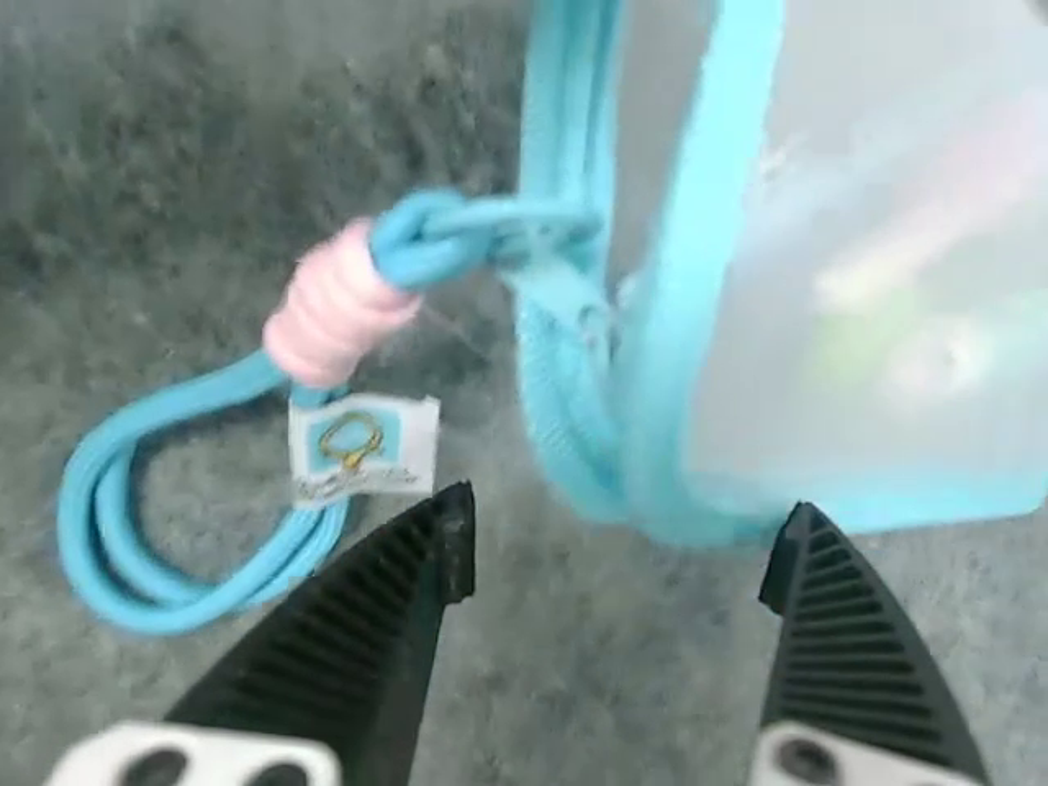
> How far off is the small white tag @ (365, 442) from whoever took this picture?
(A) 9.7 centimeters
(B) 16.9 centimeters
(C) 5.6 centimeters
(B)
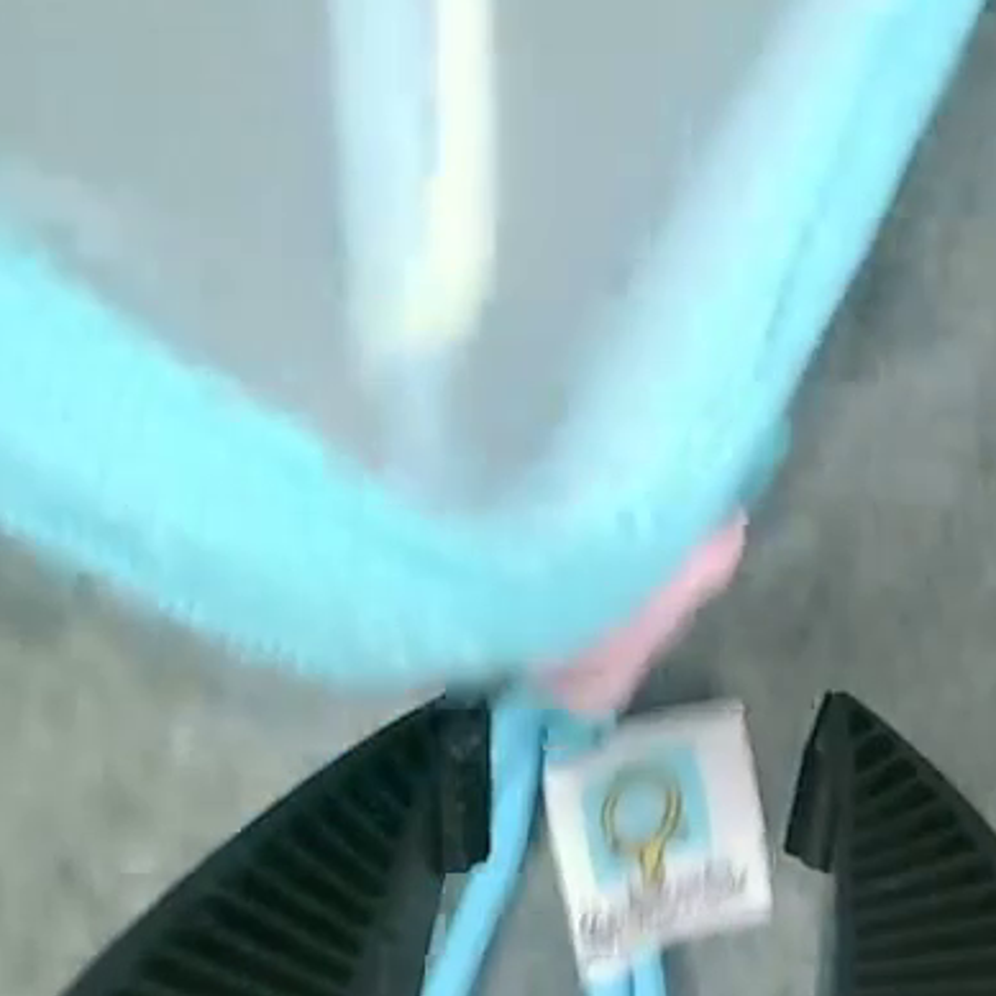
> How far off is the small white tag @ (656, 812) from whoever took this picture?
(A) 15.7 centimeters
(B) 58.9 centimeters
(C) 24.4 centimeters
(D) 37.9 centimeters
(A)
